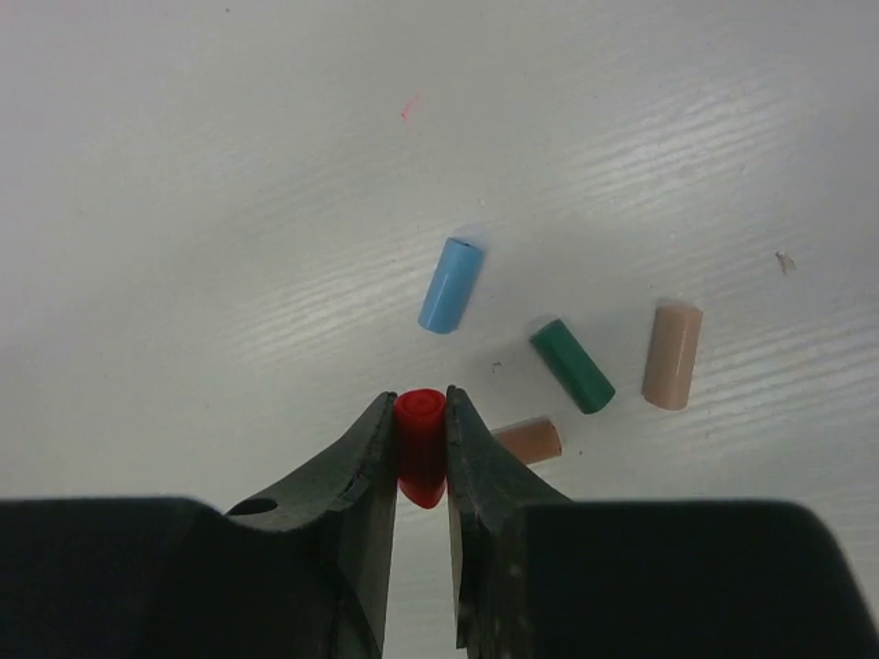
Before I do anything, I need to know how wide the blue cap at 456,273 is.
(a) 0.013m (b) 0.027m
Answer: a
Can you estimate how wide the brown cap at 676,326 actually is?
Answer: 0.013m
What's the real length of the blue cap at 456,273, longest dimension?
(a) 0.031m (b) 0.020m (c) 0.048m
Answer: a
Let me know the length of the brown cap at 676,326.
(a) 0.053m (b) 0.088m (c) 0.019m (d) 0.032m
Answer: d
